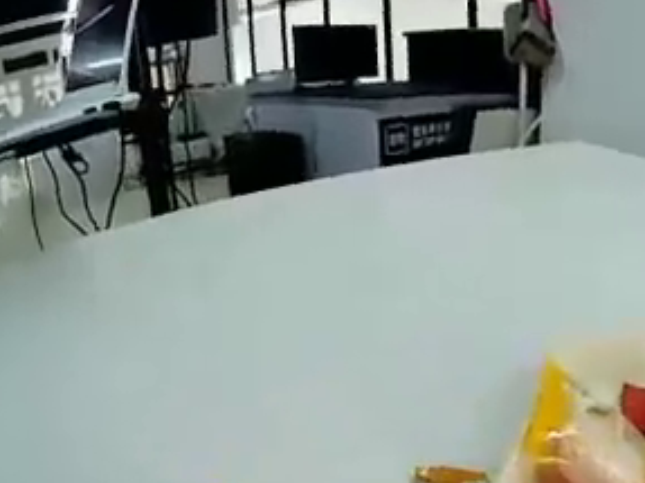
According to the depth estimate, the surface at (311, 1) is 4595 mm from the camera.
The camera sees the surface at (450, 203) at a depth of 487 mm.
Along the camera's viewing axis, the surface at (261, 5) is 5102 mm out.
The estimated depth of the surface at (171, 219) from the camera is 492 mm.
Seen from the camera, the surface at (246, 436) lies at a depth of 189 mm.
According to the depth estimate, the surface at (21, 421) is 195 mm from the camera.
